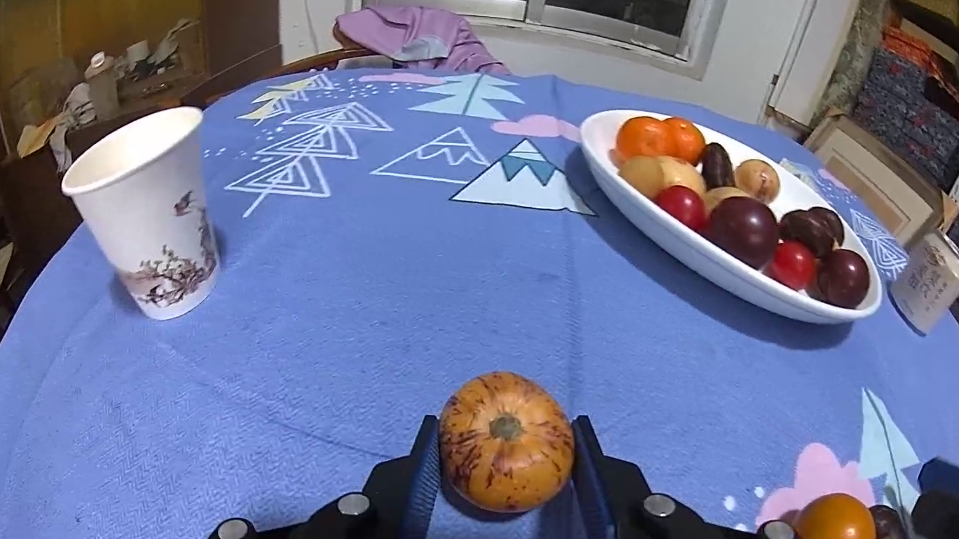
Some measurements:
one word, left or right: which side of the white plate at (698, 253) is the orange-brown fruit at (505, 436) on in the picture?
left
In the image, should the orange-brown fruit at (505, 436) move up or down to reach the white plate at (698, 253)?
up
Is the orange-brown fruit at (505, 436) narrow enough to fit between gripper fingers opened all the way to 0.6in? (Y/N)
N
To reach where the orange-brown fruit at (505, 436) sits, must the white plate at (698, 253) move closer to the camera or farther from the camera?
closer
